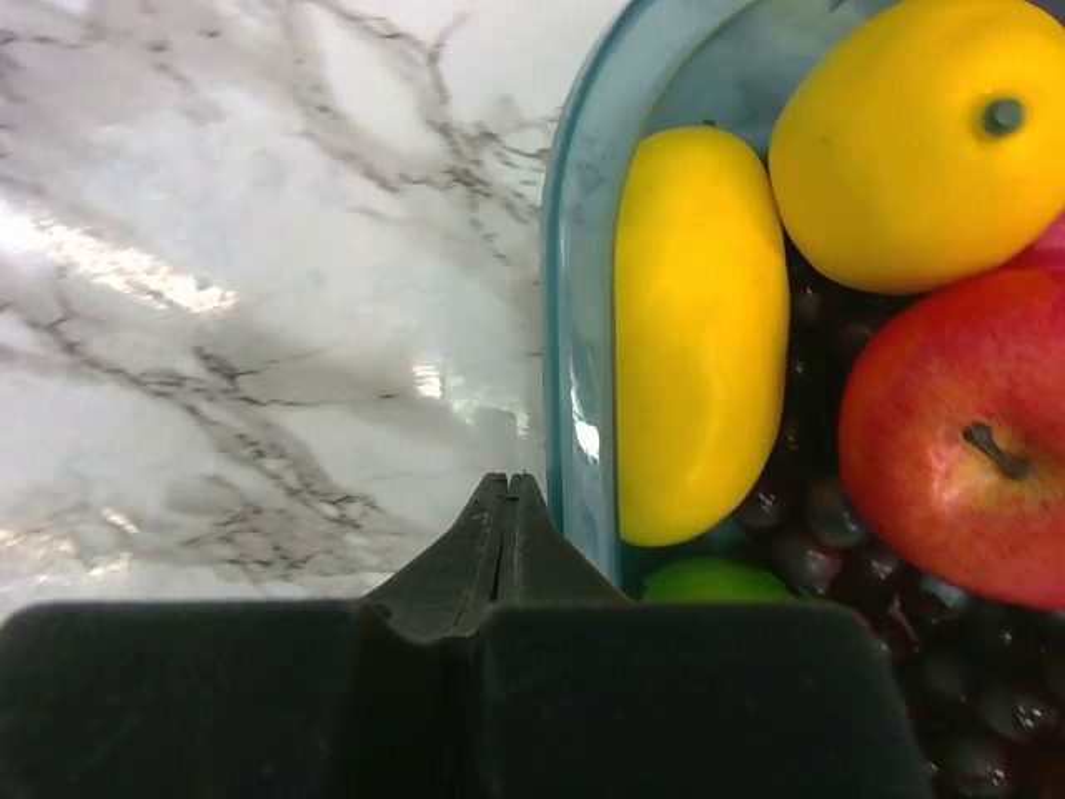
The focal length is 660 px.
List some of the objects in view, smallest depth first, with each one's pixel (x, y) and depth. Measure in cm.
- yellow lemon: [924, 152], 14.0 cm
- red apple: [952, 416], 14.7 cm
- clear plastic container: [661, 64], 14.8 cm
- yellow lemon: [701, 287], 15.9 cm
- dark grape: [1014, 711], 16.5 cm
- dark grape: [997, 633], 17.0 cm
- dark grape: [944, 678], 17.3 cm
- dark grape: [927, 600], 17.4 cm
- dark grape: [871, 573], 17.7 cm
- dark grape: [852, 330], 17.7 cm
- dark grape: [831, 516], 17.8 cm
- dark grape: [814, 298], 18.1 cm
- dark grape: [806, 367], 18.1 cm
- dark grape: [806, 563], 18.2 cm
- dark grape: [771, 501], 18.6 cm

